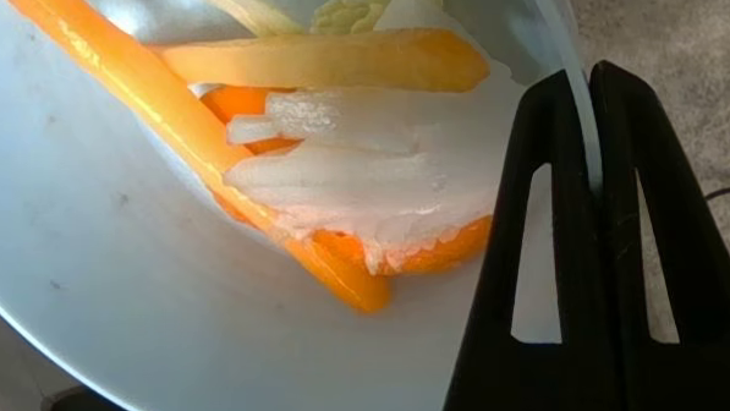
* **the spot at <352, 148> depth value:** 13.3 centimeters.
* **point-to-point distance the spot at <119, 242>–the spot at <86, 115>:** 2.4 centimeters.
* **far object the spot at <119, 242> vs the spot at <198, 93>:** The spot at <119, 242>.
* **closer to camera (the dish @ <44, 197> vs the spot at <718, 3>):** The dish @ <44, 197>.
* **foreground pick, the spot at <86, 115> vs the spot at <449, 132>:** The spot at <449, 132>.
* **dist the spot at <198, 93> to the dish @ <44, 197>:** 3.7 centimeters.
